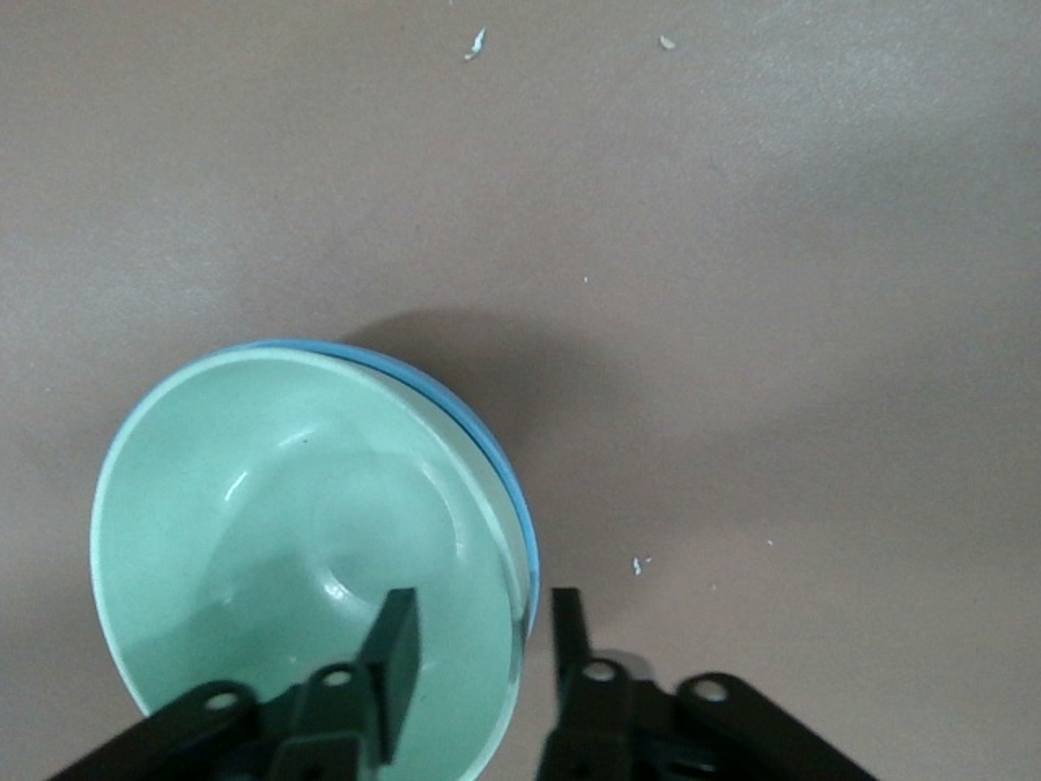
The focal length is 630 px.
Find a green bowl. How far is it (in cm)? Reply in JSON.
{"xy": [283, 487], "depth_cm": 20.2}
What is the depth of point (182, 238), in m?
0.21
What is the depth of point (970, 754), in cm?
22.4
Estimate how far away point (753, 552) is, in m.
0.22
